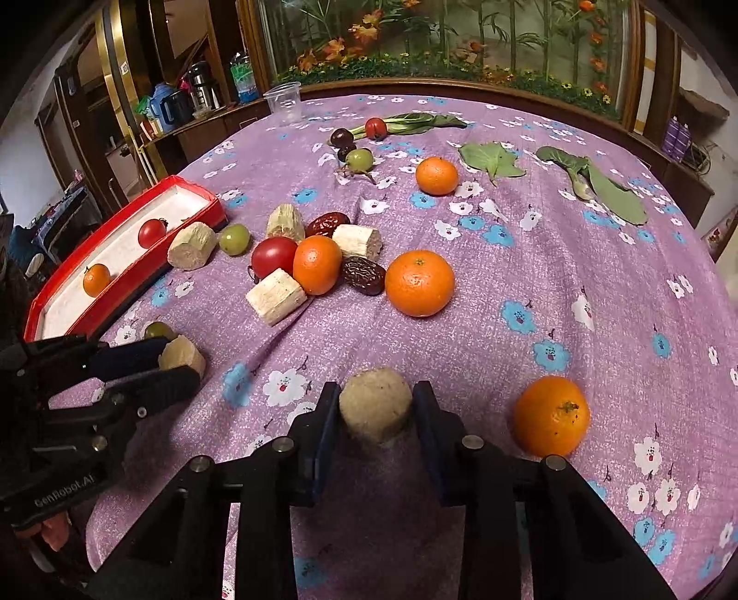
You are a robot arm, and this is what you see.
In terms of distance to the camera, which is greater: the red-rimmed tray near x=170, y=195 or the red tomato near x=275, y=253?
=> Looks like the red-rimmed tray.
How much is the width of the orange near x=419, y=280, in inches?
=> About 1.4 inches, judging by the image.
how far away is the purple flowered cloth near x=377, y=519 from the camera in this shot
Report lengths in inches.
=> Roughly 3.7 inches.
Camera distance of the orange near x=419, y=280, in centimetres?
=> The orange near x=419, y=280 sits about 13.6 centimetres away.
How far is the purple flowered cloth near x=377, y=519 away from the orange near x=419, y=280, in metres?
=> It's about 0.110 metres.
